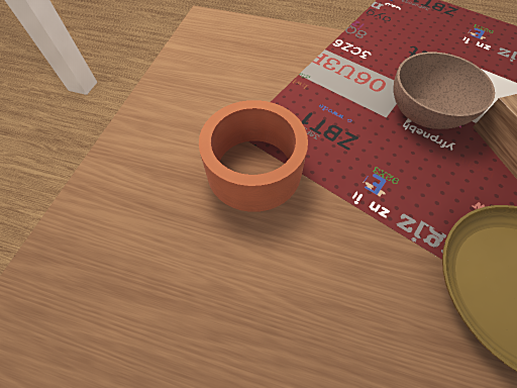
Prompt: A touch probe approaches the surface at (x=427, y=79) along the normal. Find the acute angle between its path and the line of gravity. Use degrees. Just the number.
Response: 52

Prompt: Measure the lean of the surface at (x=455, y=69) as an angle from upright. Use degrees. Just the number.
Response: 11

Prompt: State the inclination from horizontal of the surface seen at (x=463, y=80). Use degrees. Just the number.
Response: 70

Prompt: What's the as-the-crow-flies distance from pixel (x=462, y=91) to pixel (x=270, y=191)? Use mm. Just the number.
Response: 261

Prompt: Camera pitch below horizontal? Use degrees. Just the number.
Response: 60

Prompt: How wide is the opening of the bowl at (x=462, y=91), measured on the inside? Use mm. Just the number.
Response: 92

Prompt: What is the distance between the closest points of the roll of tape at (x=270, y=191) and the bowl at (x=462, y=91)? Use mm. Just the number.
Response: 116

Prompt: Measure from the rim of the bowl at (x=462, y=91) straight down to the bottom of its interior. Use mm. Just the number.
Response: 42

